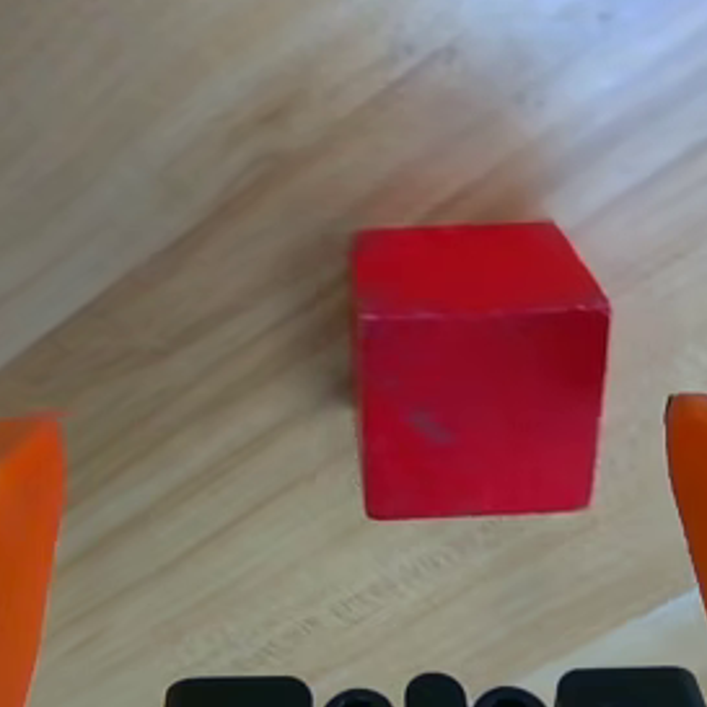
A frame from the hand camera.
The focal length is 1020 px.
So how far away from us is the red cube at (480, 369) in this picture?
About 6.5 inches.

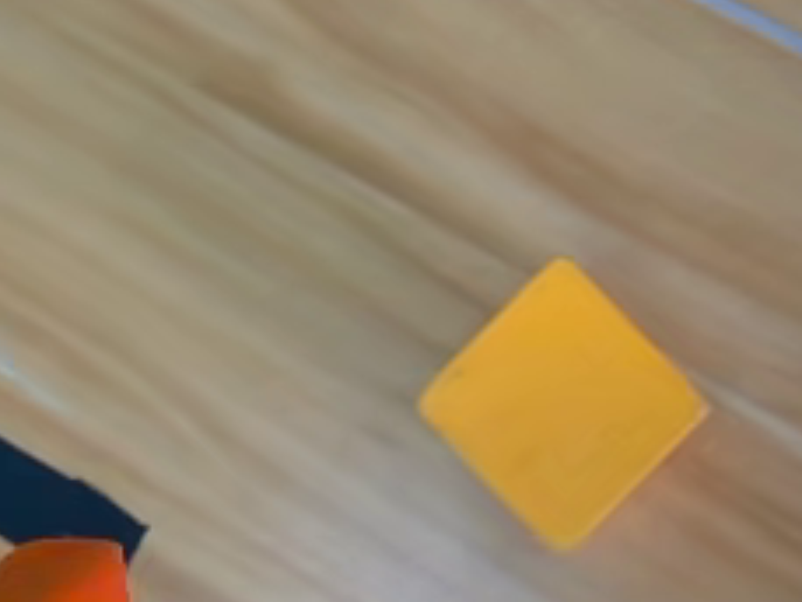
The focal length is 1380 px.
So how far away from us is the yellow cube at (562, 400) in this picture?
About 9.7 inches.

